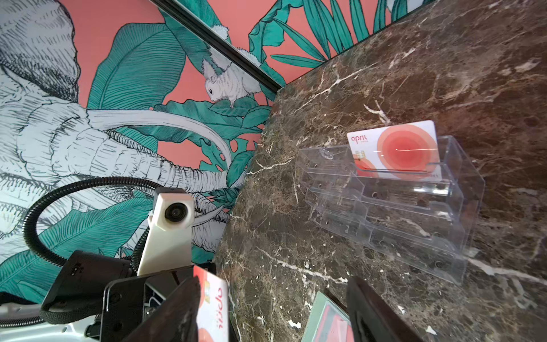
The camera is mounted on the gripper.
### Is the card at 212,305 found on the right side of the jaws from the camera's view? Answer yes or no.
No

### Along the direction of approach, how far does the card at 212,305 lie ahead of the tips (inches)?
0.3 inches

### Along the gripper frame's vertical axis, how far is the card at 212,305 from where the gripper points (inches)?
1.0 inches down

